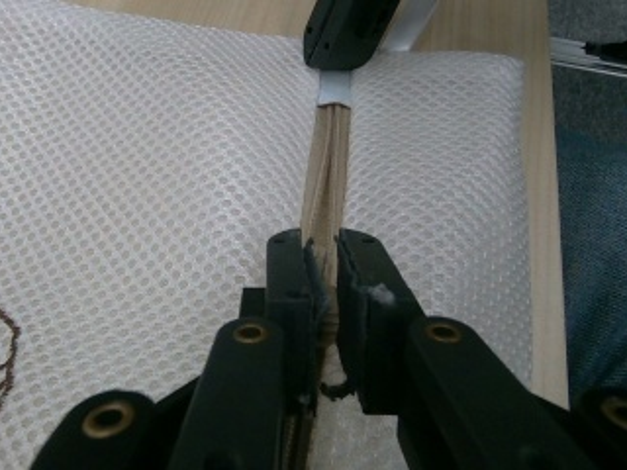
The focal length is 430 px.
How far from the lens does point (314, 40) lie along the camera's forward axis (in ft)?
0.516

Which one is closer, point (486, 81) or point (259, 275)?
point (259, 275)

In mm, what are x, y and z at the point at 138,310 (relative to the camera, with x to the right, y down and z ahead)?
(-52, 22, 123)

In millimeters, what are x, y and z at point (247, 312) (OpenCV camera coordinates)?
(-13, 16, 86)

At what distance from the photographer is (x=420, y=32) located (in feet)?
0.548

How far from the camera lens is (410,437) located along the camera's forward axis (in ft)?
0.230

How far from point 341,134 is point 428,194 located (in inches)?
1.48

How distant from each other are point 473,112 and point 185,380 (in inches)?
5.12

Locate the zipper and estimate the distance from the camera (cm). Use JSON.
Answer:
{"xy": [326, 159], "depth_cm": 15.0}

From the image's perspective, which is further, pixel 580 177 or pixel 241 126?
pixel 580 177

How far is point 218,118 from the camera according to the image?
0.153 metres

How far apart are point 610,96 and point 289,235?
1.273 meters

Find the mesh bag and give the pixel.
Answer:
(114, 165)

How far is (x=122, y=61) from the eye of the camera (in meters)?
0.160

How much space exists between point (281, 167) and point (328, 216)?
1.00 inches

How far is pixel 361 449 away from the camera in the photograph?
0.092 m

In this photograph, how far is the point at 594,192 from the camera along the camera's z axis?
197mm

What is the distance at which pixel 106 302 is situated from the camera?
0.403 feet
